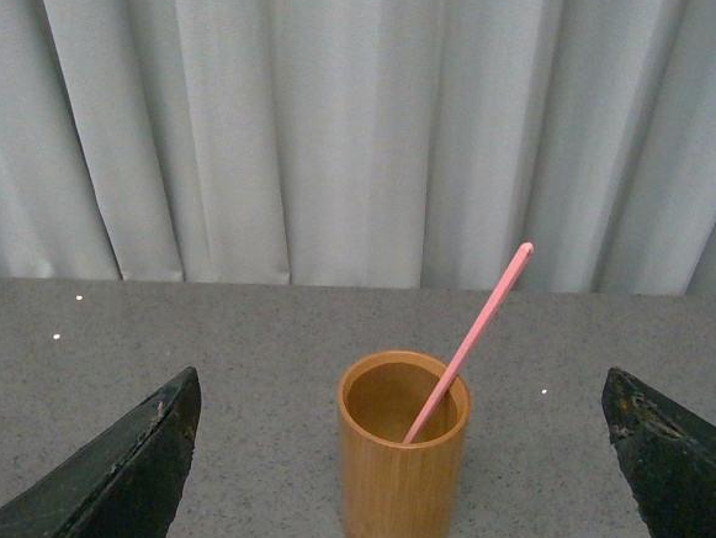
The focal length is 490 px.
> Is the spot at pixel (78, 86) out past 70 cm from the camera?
Nope.
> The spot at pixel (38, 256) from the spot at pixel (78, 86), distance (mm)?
260 mm.
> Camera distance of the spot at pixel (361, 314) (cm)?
58.7 cm.
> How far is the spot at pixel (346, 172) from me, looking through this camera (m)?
0.568 m.
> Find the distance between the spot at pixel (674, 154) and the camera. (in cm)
58.4 cm.
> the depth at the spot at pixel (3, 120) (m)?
0.533 m.
